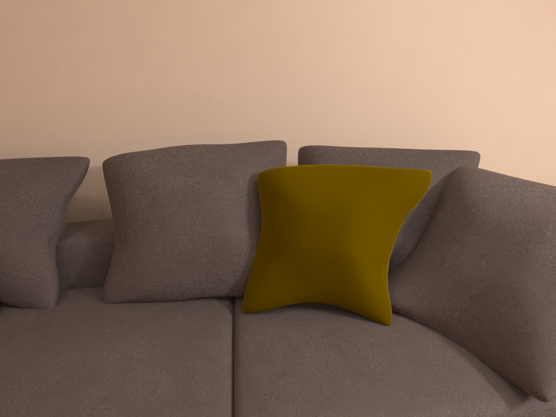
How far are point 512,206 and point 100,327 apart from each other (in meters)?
1.45

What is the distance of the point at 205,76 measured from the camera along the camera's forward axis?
233 cm

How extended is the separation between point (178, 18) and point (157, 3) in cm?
11

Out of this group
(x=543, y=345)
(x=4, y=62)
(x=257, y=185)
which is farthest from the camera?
(x=4, y=62)

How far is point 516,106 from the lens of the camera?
2.51m

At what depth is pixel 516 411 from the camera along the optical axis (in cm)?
127

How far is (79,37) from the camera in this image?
87.6 inches

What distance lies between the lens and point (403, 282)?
166 centimetres

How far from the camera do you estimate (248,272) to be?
1.84 meters

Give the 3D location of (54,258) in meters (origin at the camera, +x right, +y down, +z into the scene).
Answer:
(-0.92, 0.21, 1.98)

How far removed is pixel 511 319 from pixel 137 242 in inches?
51.8

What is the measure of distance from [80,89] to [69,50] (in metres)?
0.18

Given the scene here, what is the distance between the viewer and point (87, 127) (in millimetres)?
2355

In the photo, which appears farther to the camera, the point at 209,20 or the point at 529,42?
the point at 529,42

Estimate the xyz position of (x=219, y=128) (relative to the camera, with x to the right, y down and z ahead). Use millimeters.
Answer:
(-295, -398, 2411)

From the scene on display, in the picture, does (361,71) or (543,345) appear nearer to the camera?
(543,345)

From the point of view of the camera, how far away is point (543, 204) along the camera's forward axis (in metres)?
1.48

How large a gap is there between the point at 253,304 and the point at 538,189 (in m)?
1.03

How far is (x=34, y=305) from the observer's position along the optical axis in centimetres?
191

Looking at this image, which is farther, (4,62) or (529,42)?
(529,42)

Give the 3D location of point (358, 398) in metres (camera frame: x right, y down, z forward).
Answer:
(0.22, 0.52, 1.31)

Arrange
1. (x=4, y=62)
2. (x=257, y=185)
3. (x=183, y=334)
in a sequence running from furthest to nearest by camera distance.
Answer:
(x=4, y=62) → (x=257, y=185) → (x=183, y=334)

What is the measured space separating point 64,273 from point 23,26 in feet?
3.73
